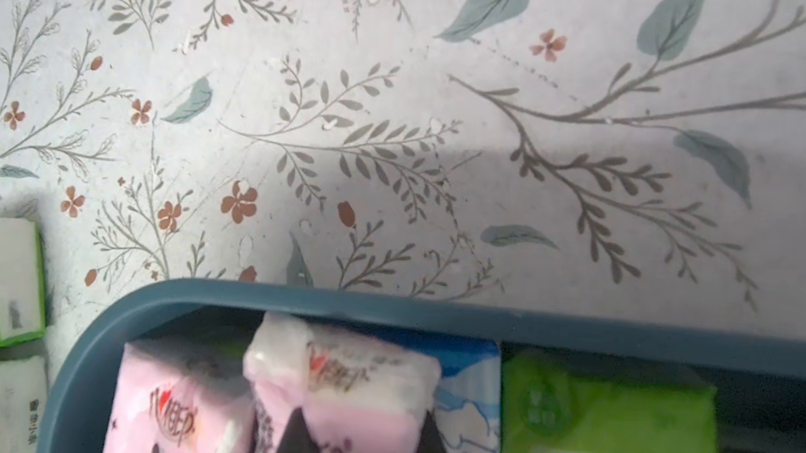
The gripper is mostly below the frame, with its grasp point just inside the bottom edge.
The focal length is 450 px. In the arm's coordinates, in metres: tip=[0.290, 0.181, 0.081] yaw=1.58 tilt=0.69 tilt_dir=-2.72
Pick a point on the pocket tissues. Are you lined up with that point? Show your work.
Pocket tissues: at (166, 435)
Where the gripper would land, going straight down: (362, 436)
Offset right in the image ≈ -0.056 m
Offset up in the image ≈ -0.009 m
Image right, in the arm's axes = (cos(yaw), sin(yaw)) = (cos(1.58), sin(1.58)) = (-0.009, 1.000)
Image up, in the arm's axes = (-sin(yaw), cos(yaw)) = (-1.000, -0.009)
Move = offset right × image right + offset up × image up = -0.056 × (-0.009, 1.000) + (-0.009) × (-1.000, -0.009) = (0.010, -0.056) m
New position = tip + move = (0.290, 0.181) + (0.010, -0.056) = (0.300, 0.125) m
Distance to move = √(0.010² + (-0.056)²) = 0.057 m
Lined up (within 0.02 m)? 0.057 ≥ 0.02, so no
